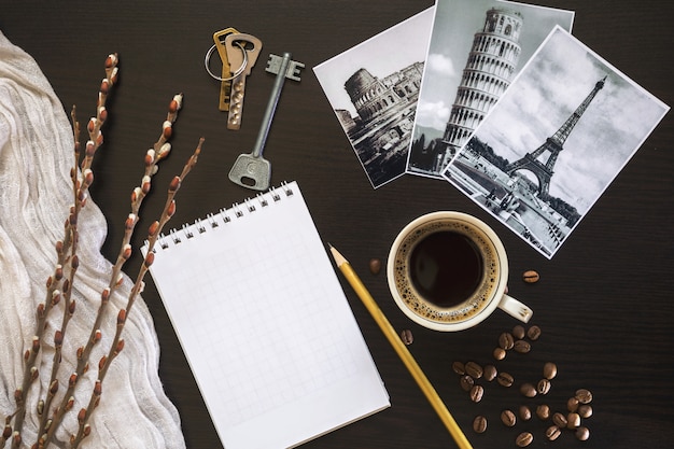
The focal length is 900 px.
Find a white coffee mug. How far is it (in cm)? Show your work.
Pixel: (450, 272)
Edge pixels: (393, 242), (531, 314)
Apparent size = sqrt((531 - 393)**2 + (314 - 242)**2) = 156 px
Physical size ~ 9.4 cm
Distance from the camera = focal length * physical size / apparent size = 900 * 9.4 / 156 = 54.2 cm
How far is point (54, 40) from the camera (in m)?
0.57
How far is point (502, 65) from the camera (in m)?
0.56
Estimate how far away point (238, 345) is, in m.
0.56
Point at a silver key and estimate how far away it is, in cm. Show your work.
Pixel: (254, 160)
Edge pixels: (247, 186), (289, 53)
Apparent size = sqrt((289 - 247)**2 + (186 - 53)**2) = 139 px
Physical size ~ 8.7 cm
Distance from the camera = focal length * physical size / apparent size = 900 * 8.7 / 139 = 56.3 cm
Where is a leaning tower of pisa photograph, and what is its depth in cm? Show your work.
Pixel: (483, 76)
Edge pixels: (438, 169), (511, 10)
Apparent size = sqrt((511 - 438)**2 + (169 - 10)**2) = 175 px
Physical size ~ 11.0 cm
Distance from the camera = focal length * physical size / apparent size = 900 * 11.0 / 175 = 56.6 cm
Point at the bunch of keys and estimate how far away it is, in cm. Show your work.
Pixel: (234, 90)
Edge pixels: (242, 34), (257, 190)
Apparent size = sqrt((257 - 242)**2 + (190 - 34)**2) = 157 px
Physical size ~ 9.7 cm
Distance from the camera = focal length * physical size / apparent size = 900 * 9.7 / 157 = 55.6 cm
